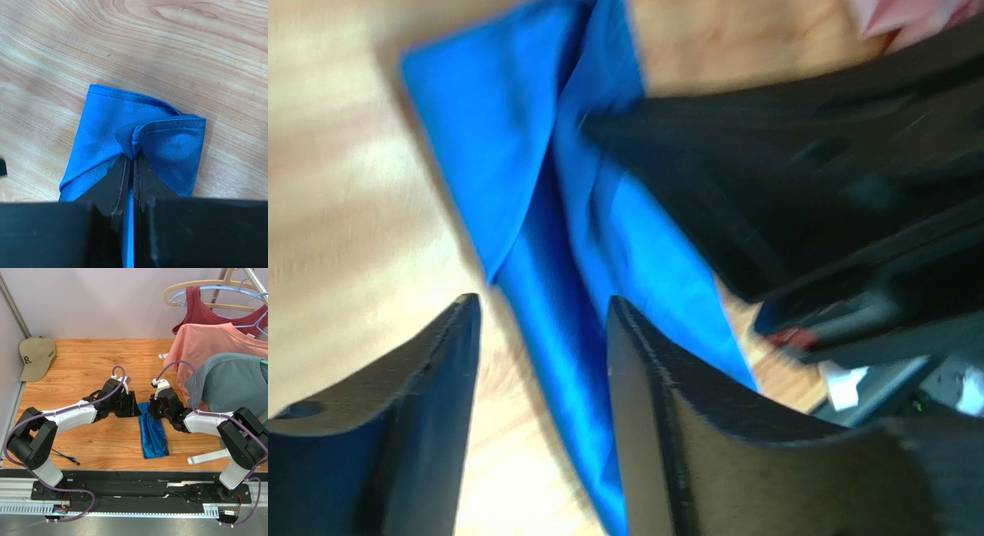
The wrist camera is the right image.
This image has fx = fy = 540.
How far are the pincers' tips from the napkin at (543, 187)? Tell me briefly.

About 7.2 cm straight-line.

